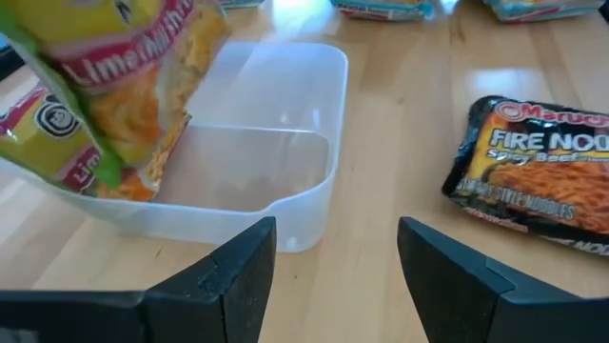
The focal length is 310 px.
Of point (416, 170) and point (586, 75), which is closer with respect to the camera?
point (416, 170)

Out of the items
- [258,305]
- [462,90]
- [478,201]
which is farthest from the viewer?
[462,90]

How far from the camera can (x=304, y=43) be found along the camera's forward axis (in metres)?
0.39

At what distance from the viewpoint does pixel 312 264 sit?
0.691 ft

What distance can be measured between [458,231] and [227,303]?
203mm

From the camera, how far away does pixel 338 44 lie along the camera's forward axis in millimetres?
385

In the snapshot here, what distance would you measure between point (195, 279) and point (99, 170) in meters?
0.17

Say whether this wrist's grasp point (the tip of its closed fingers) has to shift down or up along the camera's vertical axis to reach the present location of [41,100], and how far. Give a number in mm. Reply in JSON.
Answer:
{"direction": "up", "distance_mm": 58}

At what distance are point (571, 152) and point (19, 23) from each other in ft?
1.04

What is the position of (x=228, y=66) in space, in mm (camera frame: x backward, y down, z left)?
(-367, -130, 94)

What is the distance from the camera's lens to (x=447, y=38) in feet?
1.25

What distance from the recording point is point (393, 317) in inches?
7.37

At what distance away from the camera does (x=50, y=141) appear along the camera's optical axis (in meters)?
0.16

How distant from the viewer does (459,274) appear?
0.07 m

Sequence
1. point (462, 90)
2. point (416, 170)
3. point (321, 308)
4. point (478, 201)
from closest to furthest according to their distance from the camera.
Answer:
point (321, 308) < point (478, 201) < point (416, 170) < point (462, 90)

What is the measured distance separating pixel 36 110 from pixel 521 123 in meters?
0.32

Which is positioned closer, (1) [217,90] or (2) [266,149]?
(2) [266,149]

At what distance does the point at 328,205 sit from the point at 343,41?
24.8 cm

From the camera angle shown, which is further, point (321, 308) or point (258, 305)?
point (321, 308)

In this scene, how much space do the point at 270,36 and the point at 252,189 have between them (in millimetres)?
248

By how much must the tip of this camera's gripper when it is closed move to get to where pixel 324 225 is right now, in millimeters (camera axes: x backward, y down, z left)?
(-117, 18, -2)

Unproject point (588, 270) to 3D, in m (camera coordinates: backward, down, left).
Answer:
(-0.199, 0.062, -0.184)

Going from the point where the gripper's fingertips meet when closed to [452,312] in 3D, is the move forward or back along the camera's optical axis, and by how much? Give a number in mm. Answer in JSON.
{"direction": "back", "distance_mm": 37}

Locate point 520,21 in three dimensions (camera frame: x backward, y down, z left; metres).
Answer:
(-0.390, -0.196, -0.273)

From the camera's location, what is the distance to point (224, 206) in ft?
0.80

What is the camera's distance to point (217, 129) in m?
0.30

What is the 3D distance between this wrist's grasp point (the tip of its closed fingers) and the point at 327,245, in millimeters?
114
